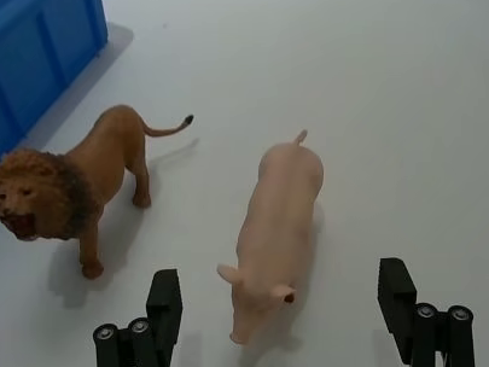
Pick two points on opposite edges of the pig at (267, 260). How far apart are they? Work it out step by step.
Actual span ≈ 9.1 cm
Opposite edges: (234, 342), (312, 151)
Apparent span = √((312 − 234)² + (342 − 151)²) = 206 px
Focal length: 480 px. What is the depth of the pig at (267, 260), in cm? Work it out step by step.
Distance from the camera = focal length × actual span / apparent span = 480 × 9.1 / 206 = 21.2 cm
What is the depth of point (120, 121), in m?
0.225
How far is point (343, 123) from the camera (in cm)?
30.3
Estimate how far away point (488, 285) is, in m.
0.230
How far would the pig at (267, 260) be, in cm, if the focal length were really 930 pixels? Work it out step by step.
Distance from the camera = focal length × actual span / apparent span = 930 × 9.1 / 206 = 41.1 cm
